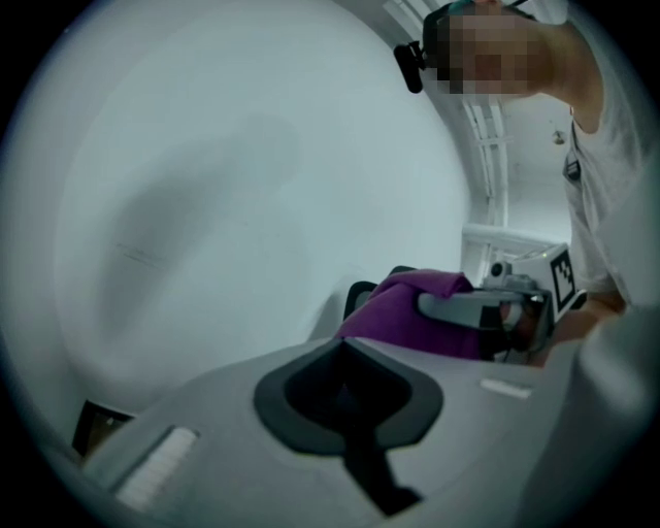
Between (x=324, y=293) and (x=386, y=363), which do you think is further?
(x=324, y=293)

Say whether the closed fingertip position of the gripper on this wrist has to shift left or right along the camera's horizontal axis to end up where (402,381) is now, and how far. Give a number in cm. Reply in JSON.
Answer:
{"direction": "right", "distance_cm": 2.1}

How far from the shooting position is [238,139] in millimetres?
349

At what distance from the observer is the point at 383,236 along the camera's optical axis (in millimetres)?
755

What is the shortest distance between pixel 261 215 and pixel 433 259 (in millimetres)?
1201

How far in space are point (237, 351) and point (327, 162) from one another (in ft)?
2.528

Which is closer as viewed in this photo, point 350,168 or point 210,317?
point 210,317

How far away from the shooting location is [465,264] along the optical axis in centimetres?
182.2

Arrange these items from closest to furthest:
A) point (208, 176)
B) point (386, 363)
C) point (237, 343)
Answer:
point (386, 363)
point (208, 176)
point (237, 343)

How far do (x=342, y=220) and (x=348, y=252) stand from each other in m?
0.134

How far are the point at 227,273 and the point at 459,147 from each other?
236.2 cm

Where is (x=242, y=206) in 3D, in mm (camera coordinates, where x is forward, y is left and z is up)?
(409, 272, 181)

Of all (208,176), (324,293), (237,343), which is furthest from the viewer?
(324,293)

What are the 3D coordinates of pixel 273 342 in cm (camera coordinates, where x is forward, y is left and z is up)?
(52.3, 22.3, -27.9)

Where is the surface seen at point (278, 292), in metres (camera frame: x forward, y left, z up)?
(0.515, 0.190, -0.086)

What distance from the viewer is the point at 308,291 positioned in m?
0.576

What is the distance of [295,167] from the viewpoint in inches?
18.72

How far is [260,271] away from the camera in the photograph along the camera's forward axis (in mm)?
473

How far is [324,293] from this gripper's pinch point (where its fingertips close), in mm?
508

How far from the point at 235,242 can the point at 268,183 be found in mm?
213

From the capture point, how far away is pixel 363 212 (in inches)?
26.23

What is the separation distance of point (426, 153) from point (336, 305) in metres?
1.214

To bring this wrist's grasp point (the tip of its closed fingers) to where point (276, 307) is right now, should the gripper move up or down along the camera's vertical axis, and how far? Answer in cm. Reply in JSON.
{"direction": "down", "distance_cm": 8.8}

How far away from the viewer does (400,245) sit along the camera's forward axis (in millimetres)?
844

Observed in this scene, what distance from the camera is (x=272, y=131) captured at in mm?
399

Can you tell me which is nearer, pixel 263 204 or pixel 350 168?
pixel 263 204

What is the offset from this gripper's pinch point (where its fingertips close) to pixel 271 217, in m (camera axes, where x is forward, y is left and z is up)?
(0.356, 0.208, 0.215)
